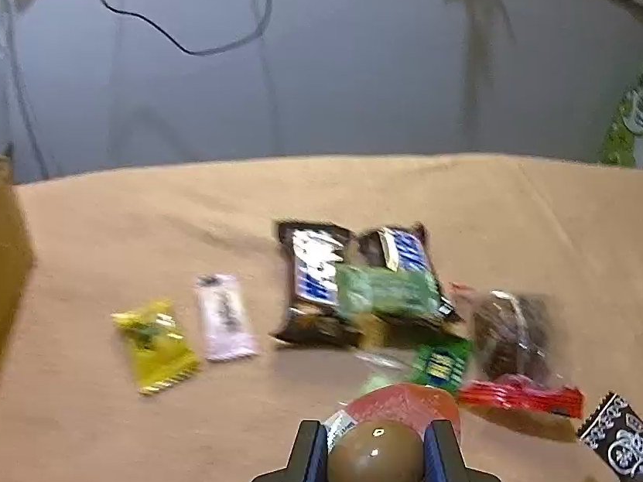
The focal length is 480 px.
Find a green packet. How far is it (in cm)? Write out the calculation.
Location: (365, 288)
Edge pixels: (338, 290), (439, 293)
Apparent size = √((439 - 338)² + (293 - 290)²) = 101 px
Real size ≈ 4.8 cm
Distance from the camera = focal length · real size / apparent size = 480 · 4.8 / 101 = 22.8 cm
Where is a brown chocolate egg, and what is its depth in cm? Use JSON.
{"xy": [377, 456], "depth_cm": 11.1}
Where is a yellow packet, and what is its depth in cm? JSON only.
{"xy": [162, 358], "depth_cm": 18.5}
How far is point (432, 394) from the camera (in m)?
0.135
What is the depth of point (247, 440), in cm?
17.3
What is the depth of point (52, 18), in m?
0.443
